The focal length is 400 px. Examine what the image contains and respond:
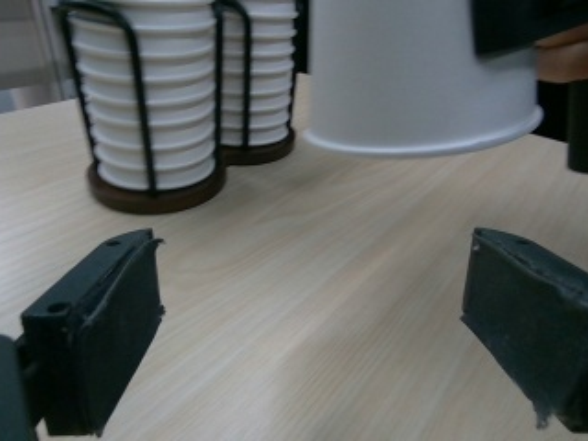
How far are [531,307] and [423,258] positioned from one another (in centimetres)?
18.4

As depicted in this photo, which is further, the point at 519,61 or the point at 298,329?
the point at 298,329

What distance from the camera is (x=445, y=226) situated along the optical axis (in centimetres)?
28.9

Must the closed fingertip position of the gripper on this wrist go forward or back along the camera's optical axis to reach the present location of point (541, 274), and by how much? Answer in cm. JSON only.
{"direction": "back", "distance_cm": 3.7}

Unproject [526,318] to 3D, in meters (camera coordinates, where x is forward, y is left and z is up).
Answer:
(0.079, -0.045, -0.019)

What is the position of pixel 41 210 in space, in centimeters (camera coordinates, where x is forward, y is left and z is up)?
(26.9, 17.5, 0.7)

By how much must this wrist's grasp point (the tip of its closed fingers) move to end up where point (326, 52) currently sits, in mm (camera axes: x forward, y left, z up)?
(20, -5, 64)

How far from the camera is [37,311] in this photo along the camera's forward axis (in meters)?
0.062

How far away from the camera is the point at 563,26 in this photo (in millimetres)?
116

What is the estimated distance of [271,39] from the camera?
30.3cm

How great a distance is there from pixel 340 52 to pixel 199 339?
14.1cm

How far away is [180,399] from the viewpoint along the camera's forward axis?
0.165 meters

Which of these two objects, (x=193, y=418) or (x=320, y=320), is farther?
(x=320, y=320)

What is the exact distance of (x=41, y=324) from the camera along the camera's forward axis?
0.201 ft

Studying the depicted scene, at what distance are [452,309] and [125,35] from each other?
0.233m

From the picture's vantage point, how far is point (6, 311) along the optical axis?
19.4cm

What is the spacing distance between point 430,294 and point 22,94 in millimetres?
1733

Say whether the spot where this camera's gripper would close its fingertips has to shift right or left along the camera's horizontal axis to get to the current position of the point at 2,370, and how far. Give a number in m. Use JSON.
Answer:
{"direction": "left", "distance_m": 0.048}

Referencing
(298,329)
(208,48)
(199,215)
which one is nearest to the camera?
(298,329)

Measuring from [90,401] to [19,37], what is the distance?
64.84 inches

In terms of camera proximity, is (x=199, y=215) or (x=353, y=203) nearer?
(x=199, y=215)

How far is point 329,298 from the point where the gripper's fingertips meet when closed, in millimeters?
114

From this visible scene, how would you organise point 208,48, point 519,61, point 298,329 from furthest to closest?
point 208,48 → point 298,329 → point 519,61

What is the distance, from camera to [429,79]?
12.1 centimetres

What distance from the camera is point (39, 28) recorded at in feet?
4.354

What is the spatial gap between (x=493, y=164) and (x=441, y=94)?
30.1cm

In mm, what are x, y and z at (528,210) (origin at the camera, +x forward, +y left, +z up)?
(317, -184, 8)
